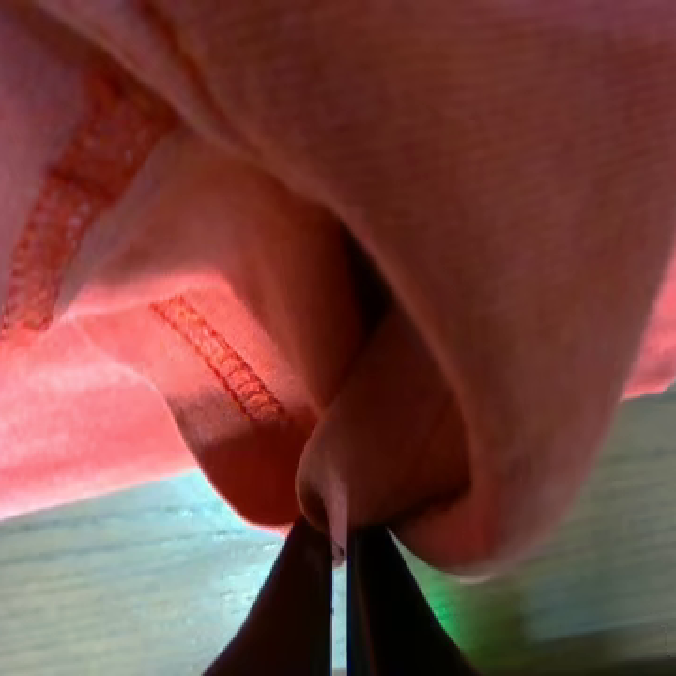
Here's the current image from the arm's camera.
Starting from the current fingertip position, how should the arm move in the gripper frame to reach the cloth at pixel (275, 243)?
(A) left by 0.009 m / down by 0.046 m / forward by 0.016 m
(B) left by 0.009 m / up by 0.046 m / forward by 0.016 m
(B)
